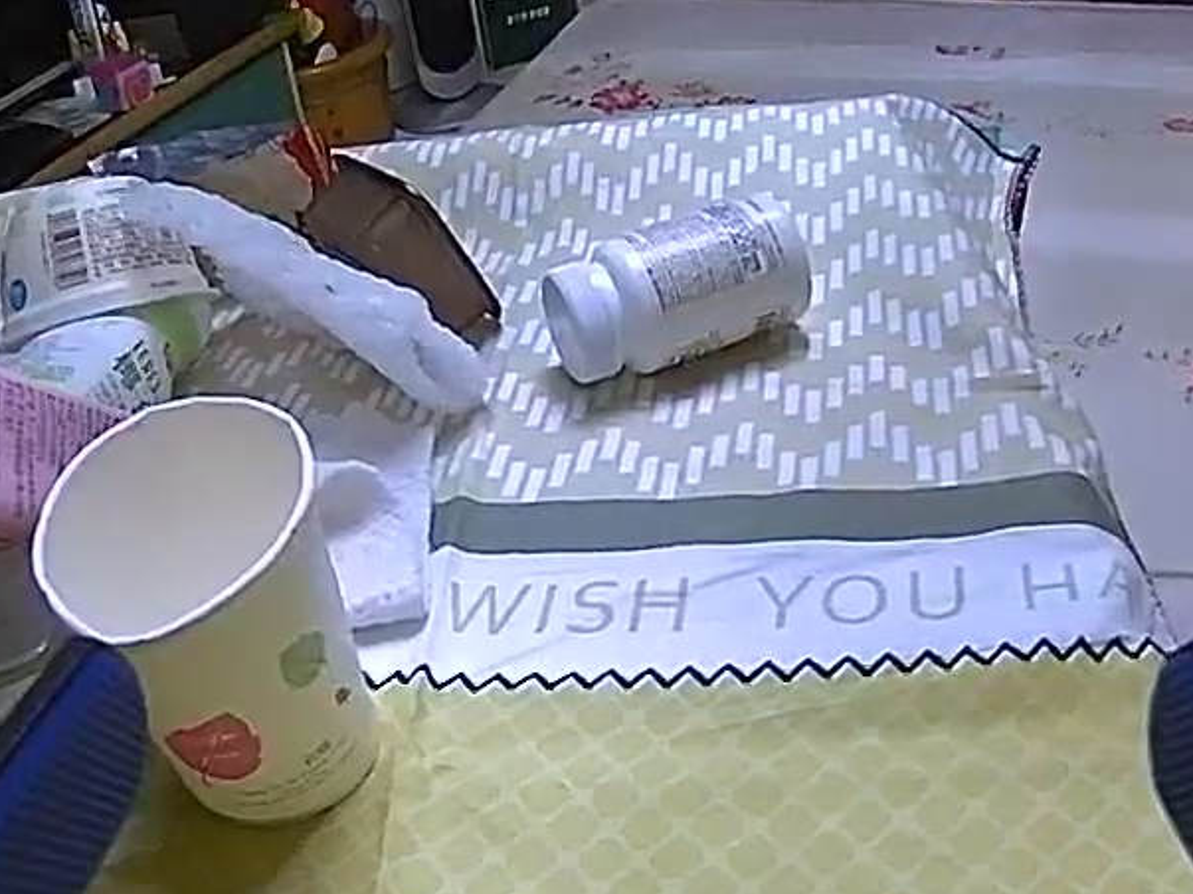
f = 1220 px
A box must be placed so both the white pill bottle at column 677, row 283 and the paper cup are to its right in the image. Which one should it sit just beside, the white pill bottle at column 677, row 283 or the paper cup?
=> The paper cup.
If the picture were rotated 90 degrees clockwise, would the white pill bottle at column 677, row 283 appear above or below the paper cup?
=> Below.
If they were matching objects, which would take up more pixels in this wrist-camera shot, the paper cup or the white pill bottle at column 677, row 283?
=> The paper cup.
